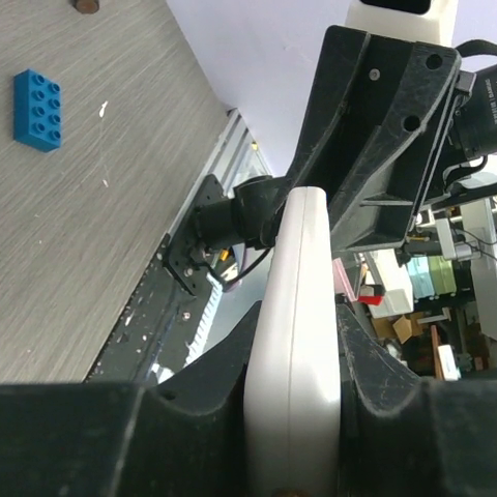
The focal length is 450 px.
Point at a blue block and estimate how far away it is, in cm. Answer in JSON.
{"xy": [35, 90], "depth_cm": 38.7}
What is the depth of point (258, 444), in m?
0.071
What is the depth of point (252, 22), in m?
0.714
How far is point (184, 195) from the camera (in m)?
0.613
